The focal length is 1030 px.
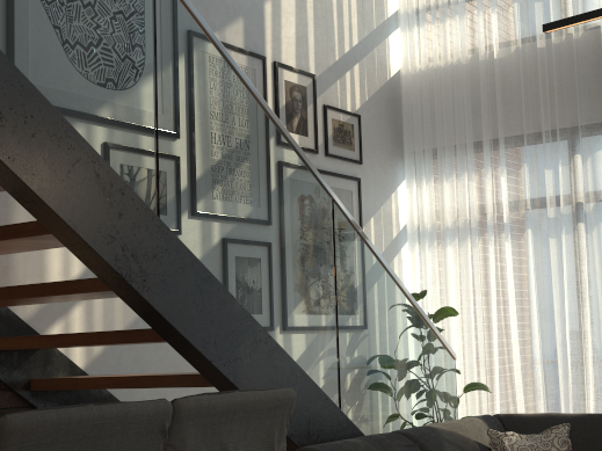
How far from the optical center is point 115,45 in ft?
11.4

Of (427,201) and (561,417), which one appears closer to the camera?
(561,417)

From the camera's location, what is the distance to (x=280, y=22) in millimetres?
6209

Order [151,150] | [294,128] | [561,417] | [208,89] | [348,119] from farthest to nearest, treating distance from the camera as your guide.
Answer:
[348,119], [294,128], [561,417], [208,89], [151,150]

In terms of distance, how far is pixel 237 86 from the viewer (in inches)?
156

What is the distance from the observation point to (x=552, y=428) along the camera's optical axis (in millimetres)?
4580

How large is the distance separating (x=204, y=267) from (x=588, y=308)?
3.36 metres

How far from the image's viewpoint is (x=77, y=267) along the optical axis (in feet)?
15.6

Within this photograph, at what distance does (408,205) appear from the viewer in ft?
23.1

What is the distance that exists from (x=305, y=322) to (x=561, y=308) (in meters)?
2.69

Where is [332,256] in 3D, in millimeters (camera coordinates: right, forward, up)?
(134, 4363, -133)

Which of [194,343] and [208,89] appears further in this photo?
[208,89]

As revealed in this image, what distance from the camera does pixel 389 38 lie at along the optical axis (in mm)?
7246

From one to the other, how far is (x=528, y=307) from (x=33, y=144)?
4.22 metres

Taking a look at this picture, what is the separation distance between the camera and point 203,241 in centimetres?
372

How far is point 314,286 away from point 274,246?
0.30 m

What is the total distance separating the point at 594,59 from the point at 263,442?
3953 mm

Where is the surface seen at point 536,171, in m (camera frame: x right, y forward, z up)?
(1.53, 6.59, 0.36)

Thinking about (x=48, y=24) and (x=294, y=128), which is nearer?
(x=48, y=24)

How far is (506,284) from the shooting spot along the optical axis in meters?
6.69

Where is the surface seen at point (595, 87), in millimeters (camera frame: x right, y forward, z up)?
(1889, 6477, 887)

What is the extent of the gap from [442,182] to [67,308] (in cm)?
304

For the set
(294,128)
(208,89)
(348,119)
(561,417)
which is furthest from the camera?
(348,119)
